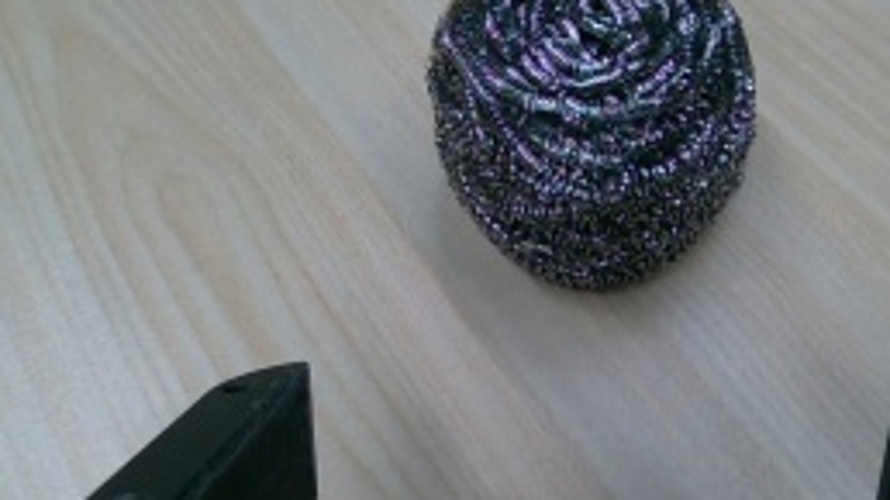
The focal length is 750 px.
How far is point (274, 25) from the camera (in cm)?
17.3
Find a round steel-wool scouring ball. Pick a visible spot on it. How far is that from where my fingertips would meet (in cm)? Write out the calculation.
Where the fingertips would meet: pixel (581, 405), depth ≈ 11.2 cm
Round steel-wool scouring ball: pixel (591, 63), depth ≈ 12.2 cm
Ahead = object depth - fingertip depth = 12.2 - 11.2 = 1.0 cm
Right of the fingertips ≈ 0.2 cm
Down from the fingertips ≈ -5.5 cm
Distance = √(ahead² + right² + down²) = √(1.0² + 0.2² + (-5.5)²) = 5.6 cm
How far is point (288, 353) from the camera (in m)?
0.144
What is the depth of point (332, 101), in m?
0.165
